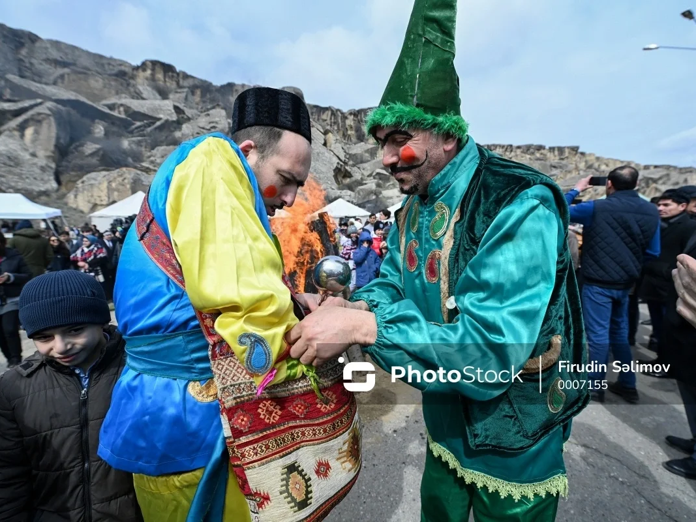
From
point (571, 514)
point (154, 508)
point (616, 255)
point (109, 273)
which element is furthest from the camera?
point (109, 273)

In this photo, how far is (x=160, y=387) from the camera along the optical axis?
4.25 feet

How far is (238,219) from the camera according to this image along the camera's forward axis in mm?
1107

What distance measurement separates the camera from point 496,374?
1258mm

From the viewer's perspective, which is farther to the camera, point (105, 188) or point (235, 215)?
point (105, 188)

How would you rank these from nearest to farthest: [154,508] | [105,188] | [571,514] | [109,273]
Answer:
[154,508], [571,514], [109,273], [105,188]

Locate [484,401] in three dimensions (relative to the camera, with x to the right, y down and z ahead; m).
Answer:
(0.58, 0.59, 1.47)

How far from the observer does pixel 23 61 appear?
5041 cm

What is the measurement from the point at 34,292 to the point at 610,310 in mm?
5123

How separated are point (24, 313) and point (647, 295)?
7.05 m

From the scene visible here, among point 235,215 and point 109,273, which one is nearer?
point 235,215

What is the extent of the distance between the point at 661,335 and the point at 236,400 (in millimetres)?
6644

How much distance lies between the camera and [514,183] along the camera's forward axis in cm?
137

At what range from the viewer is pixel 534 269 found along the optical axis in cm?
123

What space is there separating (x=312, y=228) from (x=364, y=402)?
3177mm

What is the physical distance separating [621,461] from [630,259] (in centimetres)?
212

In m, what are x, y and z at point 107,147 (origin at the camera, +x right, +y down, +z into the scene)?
(-26.14, -12.34, 38.13)

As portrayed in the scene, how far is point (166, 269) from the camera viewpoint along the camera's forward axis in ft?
4.14

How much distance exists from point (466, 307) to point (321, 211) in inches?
234

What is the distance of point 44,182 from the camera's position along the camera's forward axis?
31.8 meters

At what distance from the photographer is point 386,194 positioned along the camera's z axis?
121 feet

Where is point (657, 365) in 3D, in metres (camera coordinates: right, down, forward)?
(4.18, 1.40, 4.70)

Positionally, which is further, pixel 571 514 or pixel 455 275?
pixel 571 514
